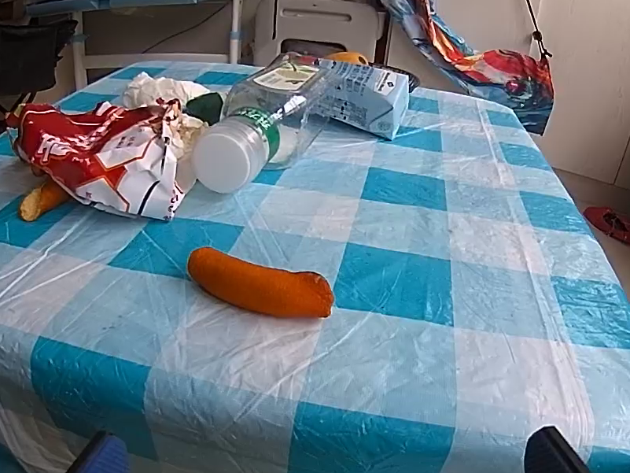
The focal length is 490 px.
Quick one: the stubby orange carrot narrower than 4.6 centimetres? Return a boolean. true
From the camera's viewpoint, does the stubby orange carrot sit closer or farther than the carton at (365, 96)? closer
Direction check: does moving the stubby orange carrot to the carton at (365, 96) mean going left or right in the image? right
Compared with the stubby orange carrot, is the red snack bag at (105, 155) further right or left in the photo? left
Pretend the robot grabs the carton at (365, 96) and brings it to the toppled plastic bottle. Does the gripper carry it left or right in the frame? left
